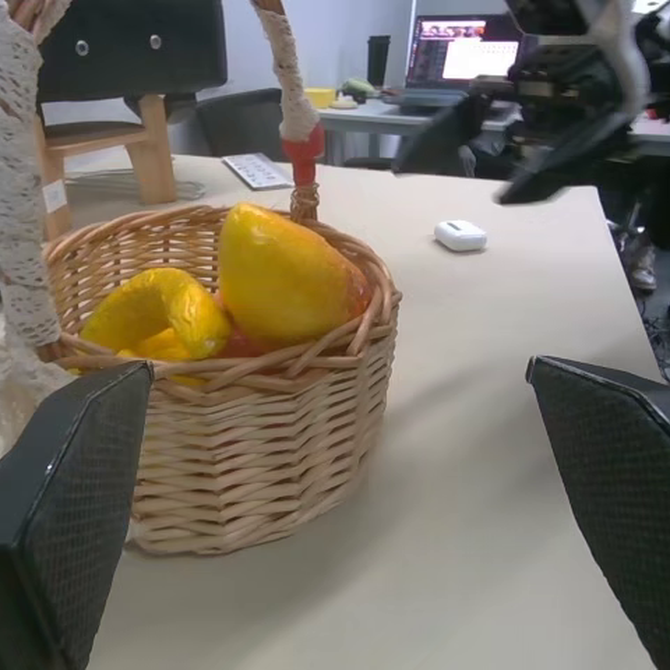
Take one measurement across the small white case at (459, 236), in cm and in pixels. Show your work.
Physical span: about 5.1 cm
Edge pixels: (436, 236), (486, 236)
Span in the image = 486 - 436 = 50 px
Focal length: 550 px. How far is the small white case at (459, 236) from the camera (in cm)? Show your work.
Distance from the camera = focal length * physical span / span in the image = 550 * 5.1 / 50 = 56.1 cm
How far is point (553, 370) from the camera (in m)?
0.09
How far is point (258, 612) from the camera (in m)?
0.22
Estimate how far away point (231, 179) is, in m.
0.79
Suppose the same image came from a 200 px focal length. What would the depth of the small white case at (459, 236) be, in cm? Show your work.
Distance from the camera = focal length * physical span / span in the image = 200 * 5.1 / 50 = 20.4 cm
